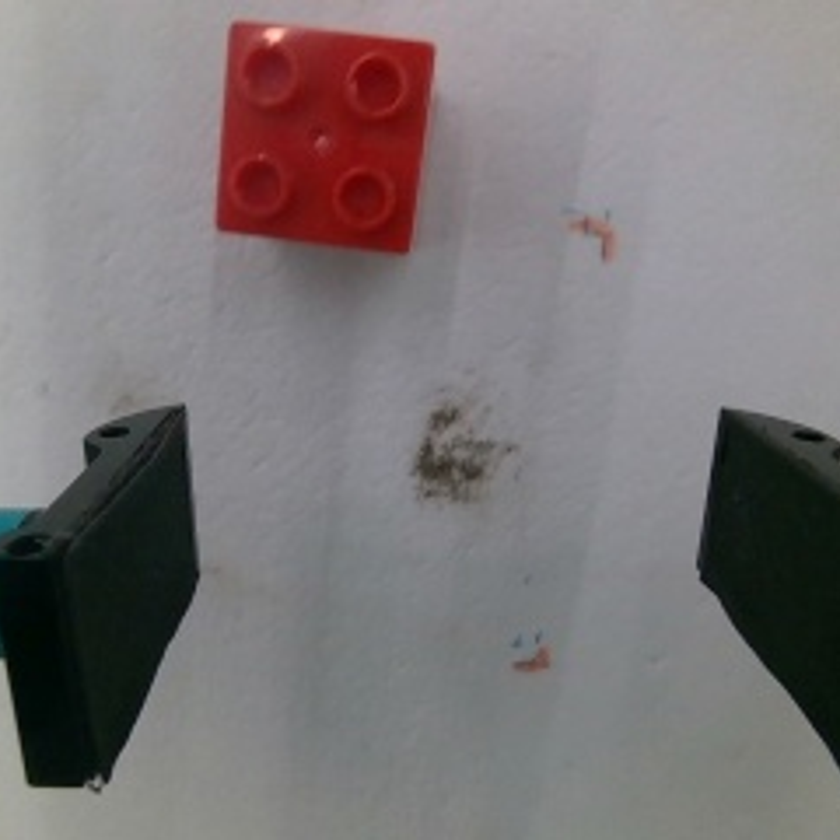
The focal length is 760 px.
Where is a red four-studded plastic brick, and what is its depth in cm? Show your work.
Location: (327, 89)
Endpoints: (226, 126), (420, 148)
Size in the image = sqrt((420 - 226)^2 + (148 - 126)^2) = 195 px
Real size ≈ 2.9 cm
Distance = focal length * real size / size in the image = 760 * 2.9 / 195 = 11.3 cm
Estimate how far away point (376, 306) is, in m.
0.16
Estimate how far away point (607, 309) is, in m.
0.16
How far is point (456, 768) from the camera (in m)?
0.19
